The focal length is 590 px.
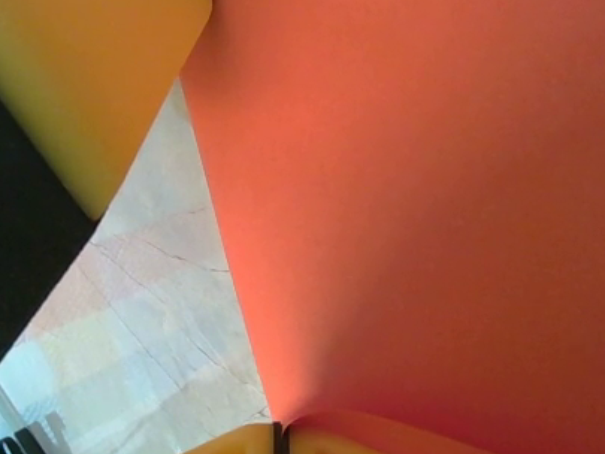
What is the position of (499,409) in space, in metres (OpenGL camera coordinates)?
(0.022, -0.021, -0.067)

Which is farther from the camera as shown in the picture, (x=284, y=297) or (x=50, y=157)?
(x=284, y=297)

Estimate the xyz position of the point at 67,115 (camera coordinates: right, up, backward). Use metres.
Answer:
(-0.022, 0.010, -0.053)

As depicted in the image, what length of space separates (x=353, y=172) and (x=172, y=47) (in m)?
0.03

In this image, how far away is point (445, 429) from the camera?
0.07m

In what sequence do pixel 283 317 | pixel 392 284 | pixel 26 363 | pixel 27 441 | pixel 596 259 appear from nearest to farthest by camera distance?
pixel 596 259 < pixel 392 284 < pixel 283 317 < pixel 26 363 < pixel 27 441

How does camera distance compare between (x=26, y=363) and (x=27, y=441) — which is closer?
(x=26, y=363)

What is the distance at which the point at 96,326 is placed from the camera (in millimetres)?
189

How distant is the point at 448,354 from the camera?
7.0cm

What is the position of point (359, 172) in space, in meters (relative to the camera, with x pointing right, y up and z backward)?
(0.007, 0.007, -0.071)

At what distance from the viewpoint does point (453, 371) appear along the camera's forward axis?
0.07 meters

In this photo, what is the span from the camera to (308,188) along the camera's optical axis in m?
0.08

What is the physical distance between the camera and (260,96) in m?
0.08

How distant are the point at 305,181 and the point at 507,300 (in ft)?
0.10

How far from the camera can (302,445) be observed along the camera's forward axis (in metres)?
0.08

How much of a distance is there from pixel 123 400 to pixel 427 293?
159 millimetres

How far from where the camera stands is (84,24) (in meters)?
0.06

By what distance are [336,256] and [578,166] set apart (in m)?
0.04

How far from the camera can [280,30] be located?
7.3 centimetres

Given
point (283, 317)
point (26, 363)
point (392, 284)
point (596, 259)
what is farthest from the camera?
point (26, 363)

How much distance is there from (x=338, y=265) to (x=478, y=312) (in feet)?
0.07

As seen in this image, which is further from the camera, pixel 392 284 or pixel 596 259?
pixel 392 284
